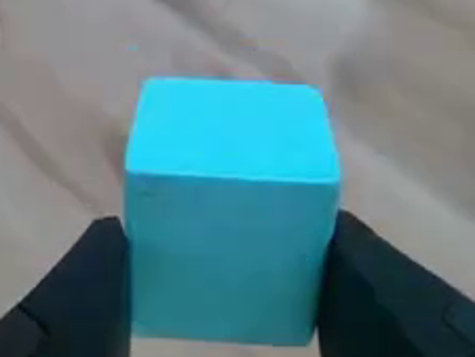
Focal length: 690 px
Input: Can I get the width of the teal block @ (233, 157), in mm?
Output: 28 mm
Input: Tell me how long the teal block @ (233, 157) is, end to end. Measure in mm.
Output: 40 mm
